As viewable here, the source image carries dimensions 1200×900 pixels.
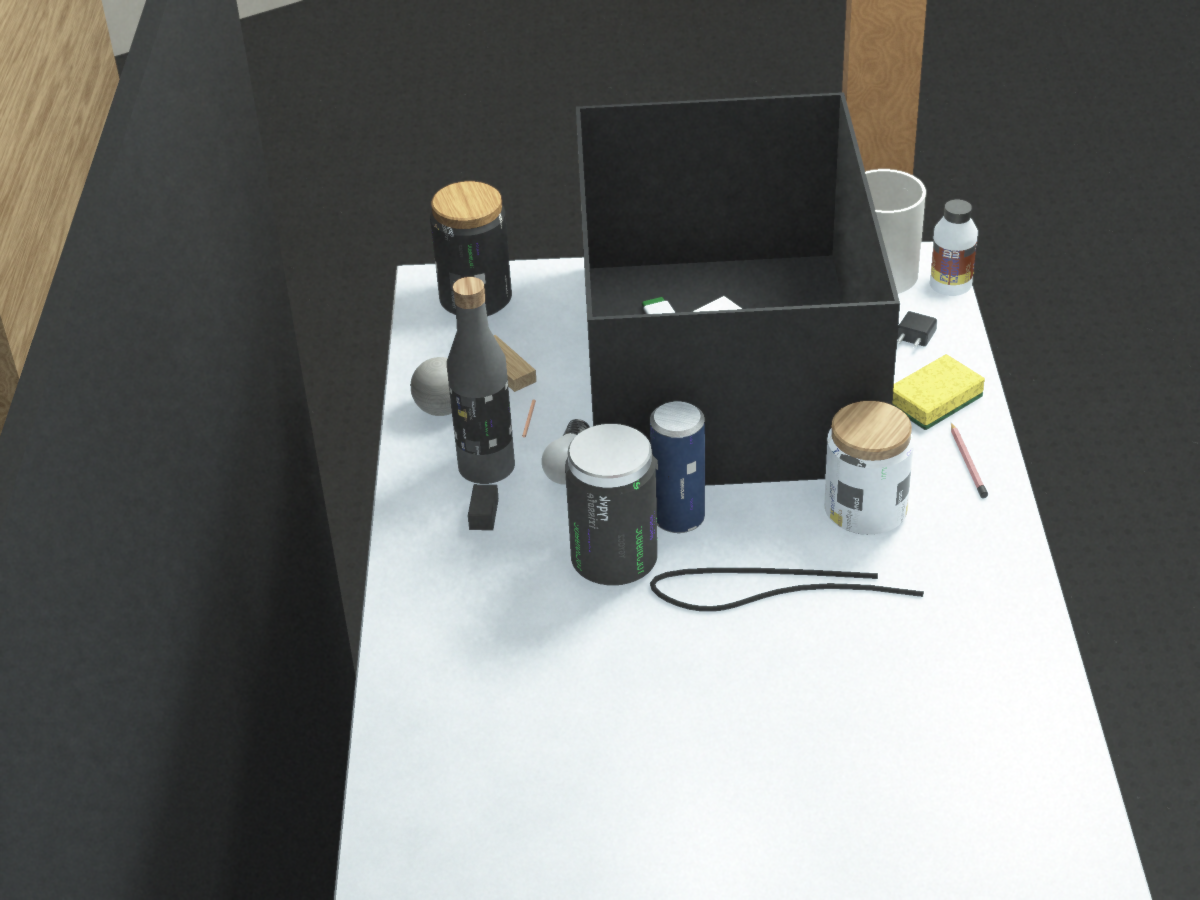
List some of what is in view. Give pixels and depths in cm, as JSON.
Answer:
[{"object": "jar", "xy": [868, 467], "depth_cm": 185.1}, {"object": "block", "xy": [483, 507], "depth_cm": 193.5}]

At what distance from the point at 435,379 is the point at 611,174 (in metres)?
0.342

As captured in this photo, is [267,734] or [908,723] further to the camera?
[267,734]

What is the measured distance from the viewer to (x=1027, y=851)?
1614 millimetres

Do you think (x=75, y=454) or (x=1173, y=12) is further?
(x=1173, y=12)

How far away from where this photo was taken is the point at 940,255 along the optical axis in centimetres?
218.8

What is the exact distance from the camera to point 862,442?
185.0cm

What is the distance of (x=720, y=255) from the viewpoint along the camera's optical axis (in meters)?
2.275

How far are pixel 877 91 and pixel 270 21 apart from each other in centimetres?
180.7

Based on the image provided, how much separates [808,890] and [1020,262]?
93.56 inches

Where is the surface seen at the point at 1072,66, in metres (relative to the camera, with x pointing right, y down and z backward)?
(1.065, -0.864, -4.327)

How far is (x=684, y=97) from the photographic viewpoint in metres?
4.287

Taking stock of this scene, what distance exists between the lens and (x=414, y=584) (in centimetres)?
188.6

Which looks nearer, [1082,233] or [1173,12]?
[1082,233]

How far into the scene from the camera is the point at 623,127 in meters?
2.157

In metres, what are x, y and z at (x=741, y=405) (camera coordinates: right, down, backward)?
(0.141, -0.044, -1.913)

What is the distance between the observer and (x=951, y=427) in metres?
2.028

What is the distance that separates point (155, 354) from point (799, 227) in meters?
0.885
